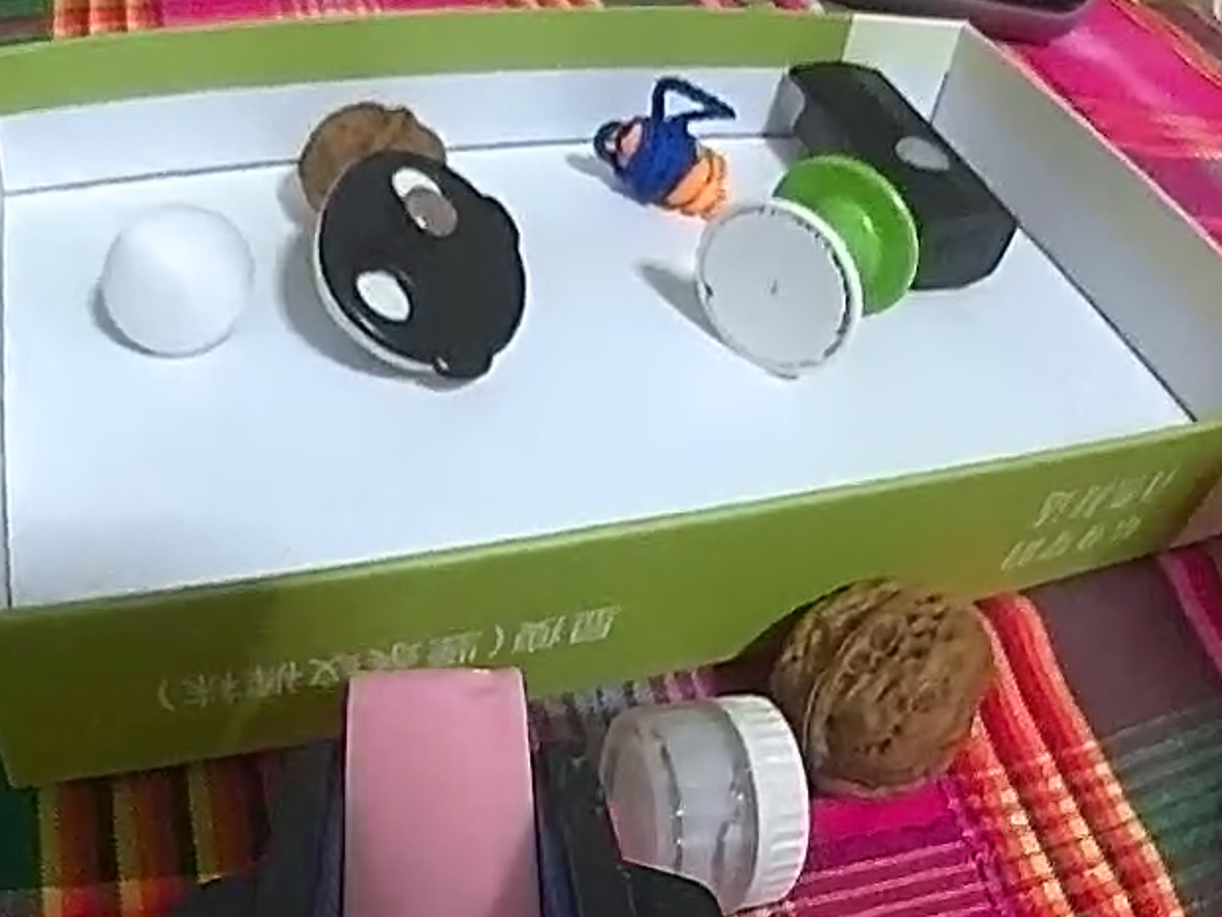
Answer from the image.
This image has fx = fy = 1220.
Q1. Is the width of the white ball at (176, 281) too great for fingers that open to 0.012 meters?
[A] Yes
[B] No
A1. [A] Yes

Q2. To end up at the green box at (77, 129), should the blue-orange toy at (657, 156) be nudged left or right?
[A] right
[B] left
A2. [B] left

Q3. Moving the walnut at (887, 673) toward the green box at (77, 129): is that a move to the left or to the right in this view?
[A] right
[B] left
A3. [B] left

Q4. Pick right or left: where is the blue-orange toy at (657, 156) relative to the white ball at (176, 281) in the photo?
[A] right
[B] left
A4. [A] right

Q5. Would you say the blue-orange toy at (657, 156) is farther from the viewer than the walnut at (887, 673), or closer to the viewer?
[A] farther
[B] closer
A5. [A] farther

